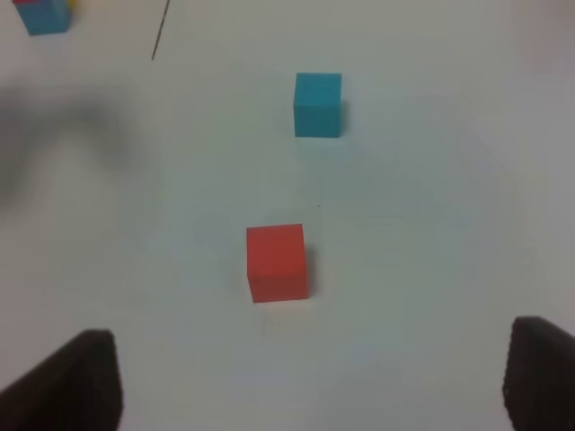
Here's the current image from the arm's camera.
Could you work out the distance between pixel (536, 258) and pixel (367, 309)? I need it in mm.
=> 131 mm.
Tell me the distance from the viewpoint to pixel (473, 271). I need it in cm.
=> 39 cm.
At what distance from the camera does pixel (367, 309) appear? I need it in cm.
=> 38 cm.
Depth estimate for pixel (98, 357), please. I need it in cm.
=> 11 cm.
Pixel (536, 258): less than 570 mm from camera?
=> Yep.
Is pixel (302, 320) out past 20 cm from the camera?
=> Yep.
